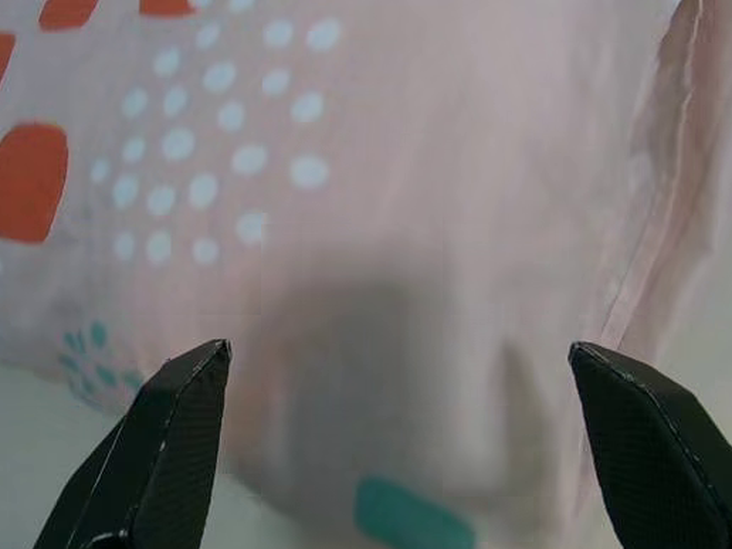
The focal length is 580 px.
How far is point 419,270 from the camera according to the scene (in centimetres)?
14.7

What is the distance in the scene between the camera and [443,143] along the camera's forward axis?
0.485 ft

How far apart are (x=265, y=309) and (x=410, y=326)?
0.039 m

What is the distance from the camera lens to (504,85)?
0.496 feet

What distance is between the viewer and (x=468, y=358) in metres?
0.149

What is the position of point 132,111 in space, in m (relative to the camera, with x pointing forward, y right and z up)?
(0.185, -0.076, 0.053)

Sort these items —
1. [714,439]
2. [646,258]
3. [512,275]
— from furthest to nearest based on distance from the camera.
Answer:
[646,258], [512,275], [714,439]

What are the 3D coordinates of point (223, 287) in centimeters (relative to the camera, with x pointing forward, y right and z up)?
(15.7, -3.9, -0.4)

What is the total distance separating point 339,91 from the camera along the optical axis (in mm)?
156

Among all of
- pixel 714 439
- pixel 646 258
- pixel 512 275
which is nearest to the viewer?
pixel 714 439

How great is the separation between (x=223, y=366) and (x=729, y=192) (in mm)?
222

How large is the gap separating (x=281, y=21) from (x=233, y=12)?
0.066ft

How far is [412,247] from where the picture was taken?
14.7cm

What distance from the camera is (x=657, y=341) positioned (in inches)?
8.55

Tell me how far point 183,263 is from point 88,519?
0.103m

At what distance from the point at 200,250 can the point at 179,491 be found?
0.090 meters

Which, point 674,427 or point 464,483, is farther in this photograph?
point 464,483

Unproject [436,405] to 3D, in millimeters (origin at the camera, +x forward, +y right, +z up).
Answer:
(149, 18, -34)

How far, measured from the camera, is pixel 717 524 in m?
0.069

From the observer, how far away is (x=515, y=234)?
0.152 metres

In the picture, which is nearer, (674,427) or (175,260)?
(674,427)

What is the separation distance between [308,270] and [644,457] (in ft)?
0.295

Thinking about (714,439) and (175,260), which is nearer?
(714,439)
